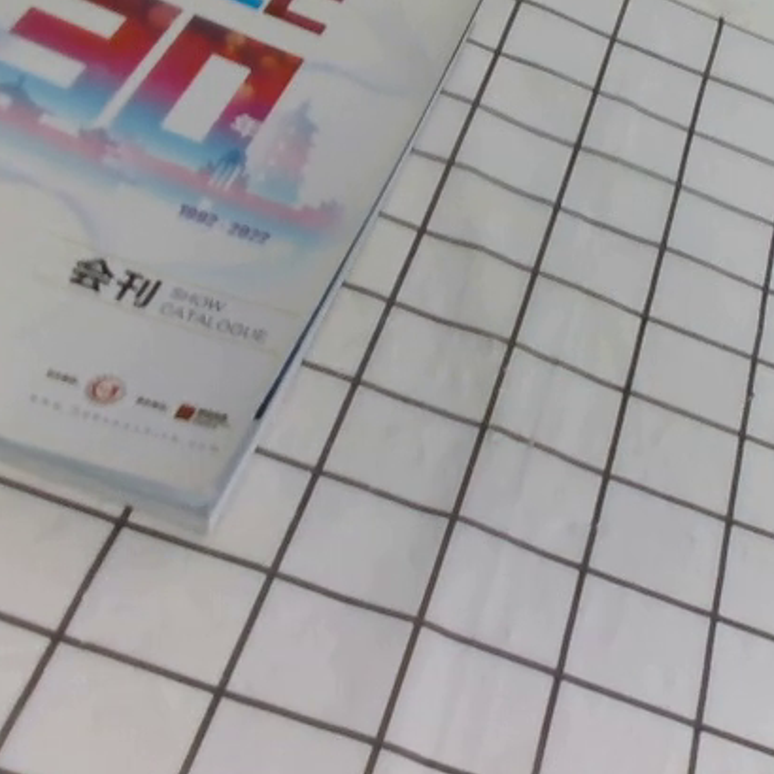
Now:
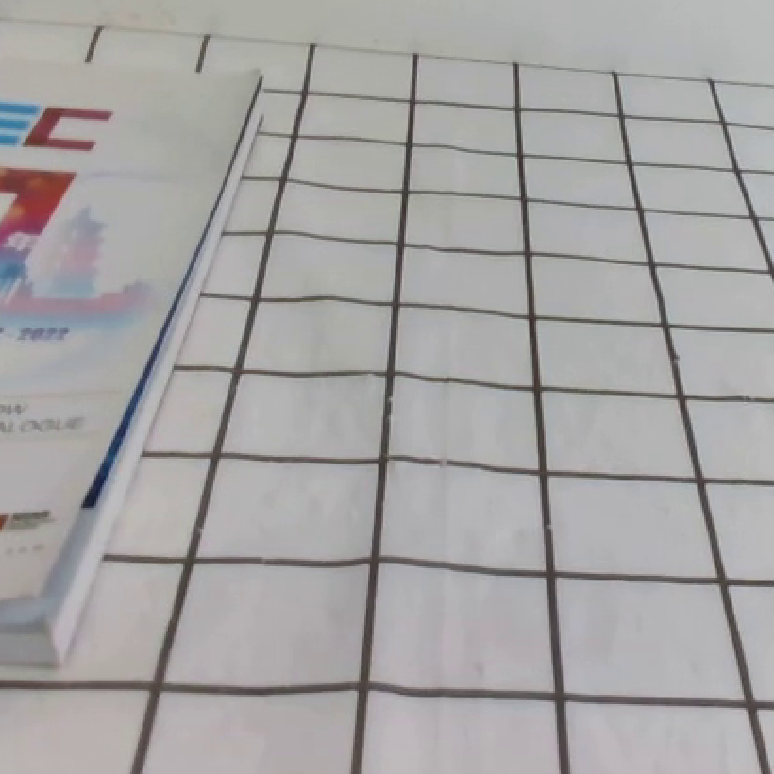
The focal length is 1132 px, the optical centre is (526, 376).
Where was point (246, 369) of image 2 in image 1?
[398, 301]
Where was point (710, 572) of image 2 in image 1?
[707, 605]
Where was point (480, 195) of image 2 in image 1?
[642, 169]
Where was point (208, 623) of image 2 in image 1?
[319, 532]
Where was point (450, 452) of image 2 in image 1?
[539, 432]
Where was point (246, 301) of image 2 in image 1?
[414, 230]
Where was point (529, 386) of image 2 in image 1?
[621, 387]
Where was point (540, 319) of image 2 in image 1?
[651, 322]
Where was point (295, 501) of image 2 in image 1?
[407, 442]
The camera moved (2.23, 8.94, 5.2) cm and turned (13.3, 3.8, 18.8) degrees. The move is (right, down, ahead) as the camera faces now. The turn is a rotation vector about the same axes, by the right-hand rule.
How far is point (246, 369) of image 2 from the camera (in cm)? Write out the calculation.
In image 1: (398, 301)
Lens distortion: small
Corrected for the turn = (398, 301) rotated by (-13.3, -3.8, -18.8) degrees = (345, 621)
Disparity in y = 621 - 369 = 252 px
Pixels from centre = 621 - 376 = 245 px
Depth = (focal length · move down - pixels from centre · move ahead) / disparity = (1132 · 8.94 - 245 · 5.2) / 252 = (10120.08 - 1274) / 252 = 8846.08 / 252 = 35.1 cm
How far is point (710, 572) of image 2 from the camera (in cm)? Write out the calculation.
In image 1: (707, 605)
Lens distortion: small
Corrected for the turn = (707, 605) rotated by (-13.3, -3.8, -18.8) degrees = (754, 823)
Disparity in y = 823 - 572 = 251 px
Pixels from centre = 823 - 376 = 447 px
Depth = (focal length · move down - pixels from centre · move ahead) / disparity = (1132 · 8.94 - 447 · 5.2) / 251 = (10120.08 - 2324.4) / 251 = 7795.68 / 251 = 31.1 cm
